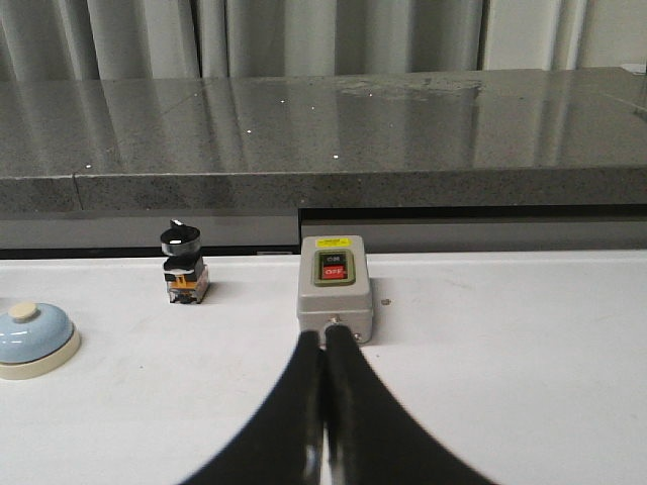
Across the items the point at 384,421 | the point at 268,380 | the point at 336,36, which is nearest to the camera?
the point at 384,421

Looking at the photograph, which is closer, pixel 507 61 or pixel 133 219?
pixel 133 219

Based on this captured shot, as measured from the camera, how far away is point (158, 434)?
32.6 centimetres

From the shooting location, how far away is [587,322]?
0.416m

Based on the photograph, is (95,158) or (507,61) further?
(507,61)

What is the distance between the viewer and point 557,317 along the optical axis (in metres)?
0.424

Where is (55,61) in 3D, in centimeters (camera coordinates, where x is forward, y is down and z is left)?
(108.2, -36.5, 57.1)

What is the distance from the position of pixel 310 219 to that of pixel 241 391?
221 millimetres

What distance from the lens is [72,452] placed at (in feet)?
1.033

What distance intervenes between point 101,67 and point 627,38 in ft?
3.540

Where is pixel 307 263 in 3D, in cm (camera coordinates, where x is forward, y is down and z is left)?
(42.1, 2.7, 1.1)

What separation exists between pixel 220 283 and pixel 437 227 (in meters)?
0.231

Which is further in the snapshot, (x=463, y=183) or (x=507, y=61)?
(x=507, y=61)

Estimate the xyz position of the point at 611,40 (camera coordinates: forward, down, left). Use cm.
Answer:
(101.7, -38.5, -59.0)

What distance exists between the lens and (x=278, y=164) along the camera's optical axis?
515 millimetres

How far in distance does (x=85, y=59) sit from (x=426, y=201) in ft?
2.893

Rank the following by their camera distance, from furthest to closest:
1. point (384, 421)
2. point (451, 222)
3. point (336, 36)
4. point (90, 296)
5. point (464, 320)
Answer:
point (336, 36), point (451, 222), point (90, 296), point (464, 320), point (384, 421)

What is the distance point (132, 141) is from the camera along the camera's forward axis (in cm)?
60.6

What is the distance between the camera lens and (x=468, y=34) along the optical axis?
1037 mm

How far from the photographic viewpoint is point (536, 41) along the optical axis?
1026mm

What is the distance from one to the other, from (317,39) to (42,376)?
0.863 meters

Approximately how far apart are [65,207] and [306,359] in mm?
495

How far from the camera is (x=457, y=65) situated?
1.070 m
